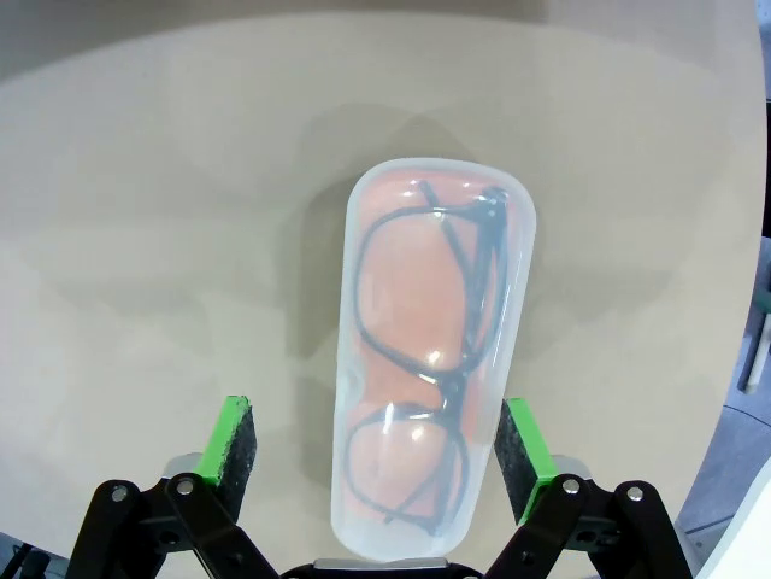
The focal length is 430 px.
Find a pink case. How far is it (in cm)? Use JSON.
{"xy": [424, 303], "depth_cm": 15.7}
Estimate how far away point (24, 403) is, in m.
0.179
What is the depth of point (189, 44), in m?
0.133
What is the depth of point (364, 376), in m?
0.165
